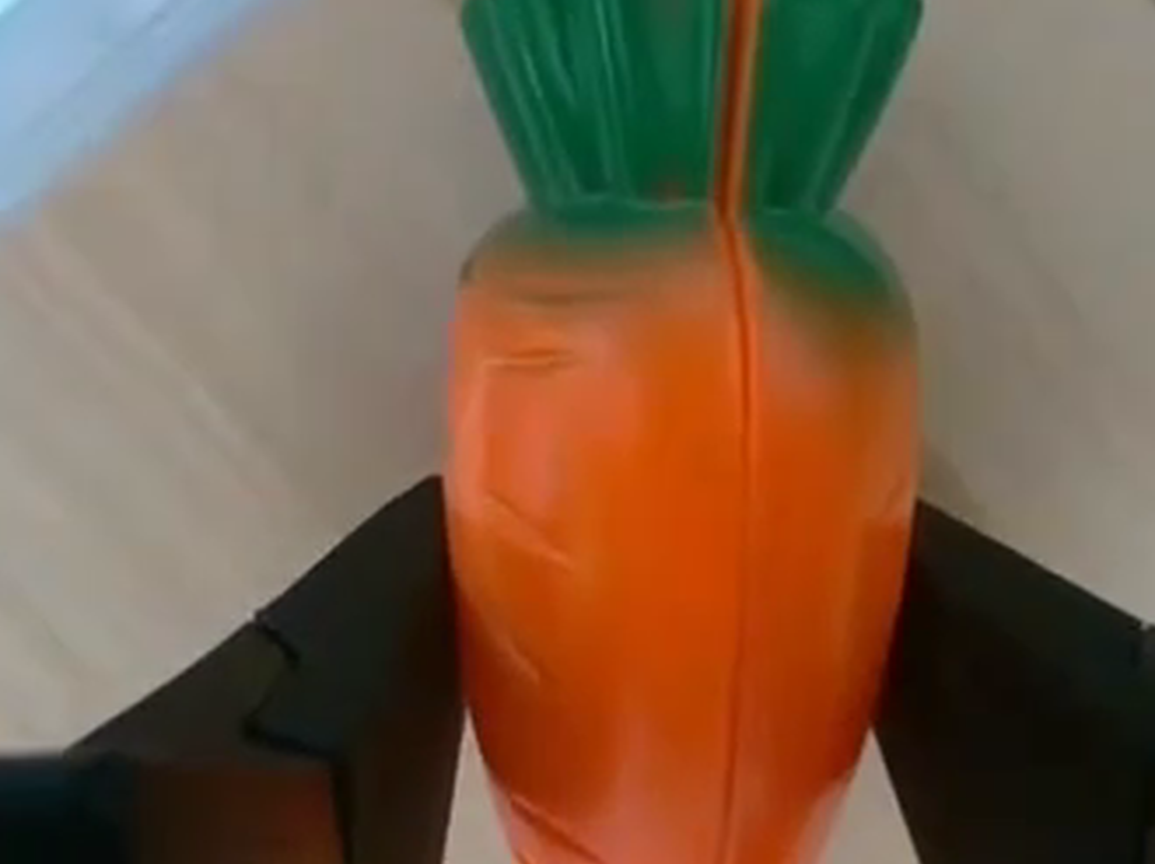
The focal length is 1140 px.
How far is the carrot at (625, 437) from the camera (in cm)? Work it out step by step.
Real size ≈ 3.6 cm
Endpoints: (449, 437), (915, 437)
Size in pixels = 915 − 449 = 466 px
Distance from the camera = focal length × real size ÷ size in pixels = 1140 × 3.6 ÷ 466 = 8.8 cm
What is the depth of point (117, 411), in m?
0.126
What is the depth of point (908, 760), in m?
0.094
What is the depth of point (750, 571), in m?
0.083
